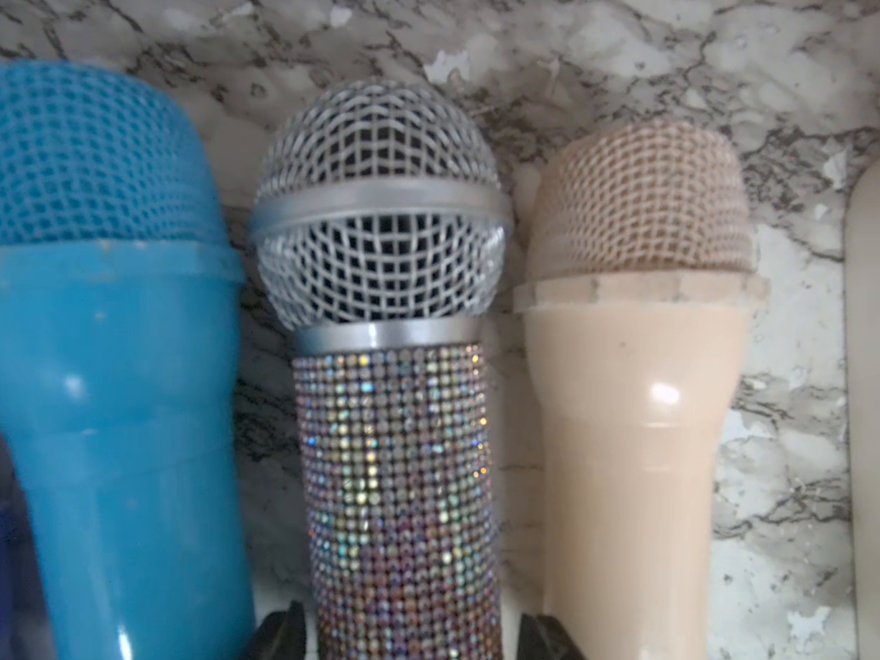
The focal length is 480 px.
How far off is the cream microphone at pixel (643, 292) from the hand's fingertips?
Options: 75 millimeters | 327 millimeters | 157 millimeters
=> 75 millimeters
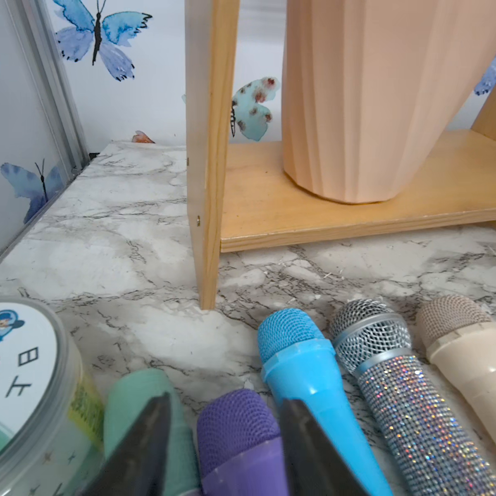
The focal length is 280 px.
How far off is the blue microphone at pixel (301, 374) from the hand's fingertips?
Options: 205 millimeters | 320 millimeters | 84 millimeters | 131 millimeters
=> 84 millimeters
